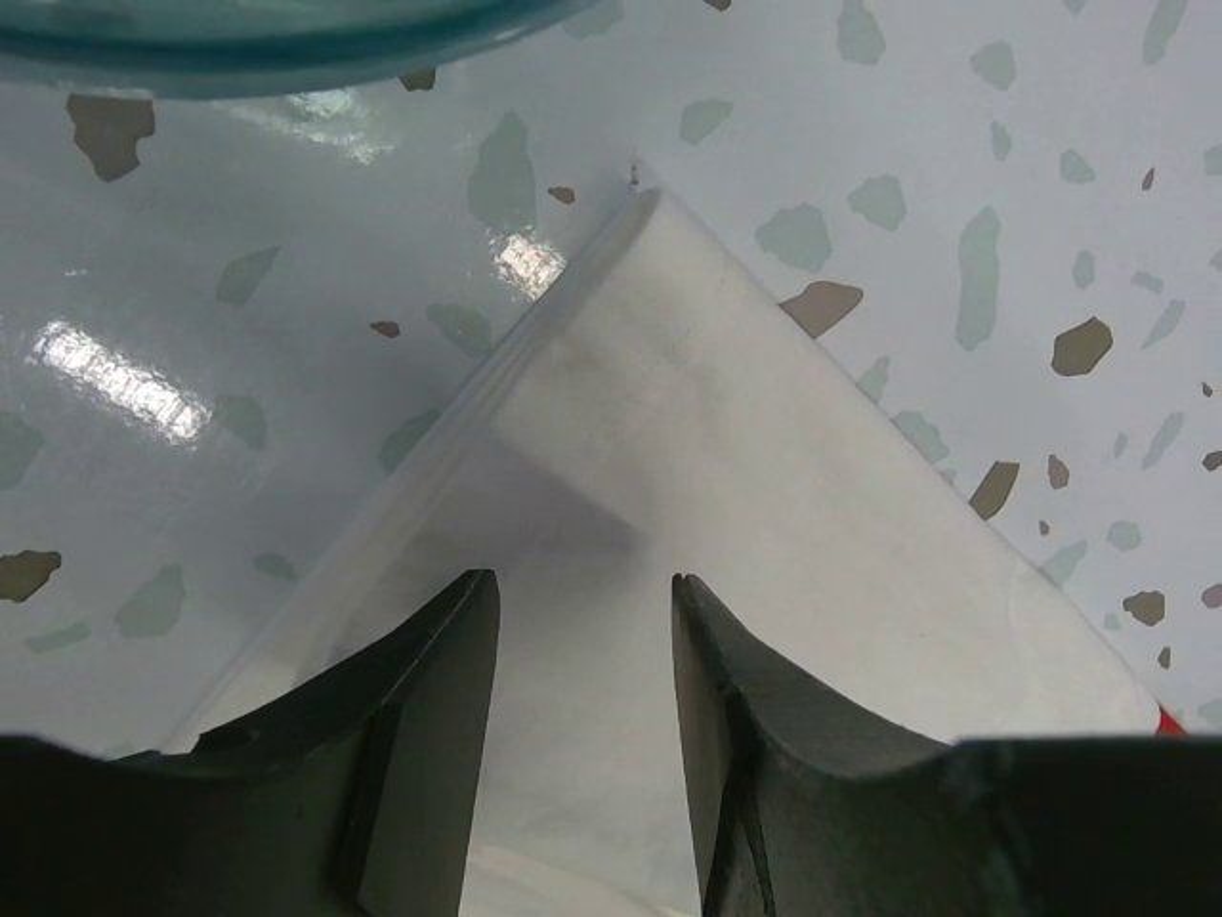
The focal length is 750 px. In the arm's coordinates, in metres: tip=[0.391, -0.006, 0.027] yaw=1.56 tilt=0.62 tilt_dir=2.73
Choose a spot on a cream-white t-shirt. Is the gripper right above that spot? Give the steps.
Cream-white t-shirt: at (764, 497)
Spot straight below the gripper: (565, 556)
Error right in the picture ~ 0.047 m
Error up in the picture ~ 0.010 m
Picture right, in the arm's axes = (cos(yaw), sin(yaw)) = (cos(1.56), sin(1.56)) = (0.011, 1.000)
Picture up, in the arm's axes = (-sin(yaw), cos(yaw)) = (-1.000, 0.011)
Move = error right * picture right + error up * picture up = 0.047 * (0.011, 1.000) + 0.010 * (-1.000, 0.011) = (-0.009, 0.047) m
New position = tip + move = (0.391, -0.006) + (-0.009, 0.047) = (0.382, 0.041) m
Distance to move = sqrt((-0.009)**2 + 0.047**2) = 0.048 m
Lined up (within 0.02 m)? 0.048 >= 0.02, so no
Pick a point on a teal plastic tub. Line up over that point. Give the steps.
Teal plastic tub: at (251, 48)
Spot straight below the gripper: (565, 556)
Error right in the picture ~ -0.052 m
Error up in the picture ~ 0.096 m
Picture right, in the arm's axes = (cos(yaw), sin(yaw)) = (cos(1.56), sin(1.56)) = (0.011, 1.000)
Picture up, in the arm's axes = (-sin(yaw), cos(yaw)) = (-1.000, 0.011)
Move = error right * picture right + error up * picture up = -0.052 * (0.011, 1.000) + 0.096 * (-1.000, 0.011) = (-0.097, -0.051) m
New position = tip + move = (0.391, -0.006) + (-0.097, -0.051) = (0.294, -0.057) m
Distance to move = sqrt((-0.097)**2 + (-0.051)**2) = 0.110 m
Already lined up (within 0.02 m)? 0.110 >= 0.02, so no
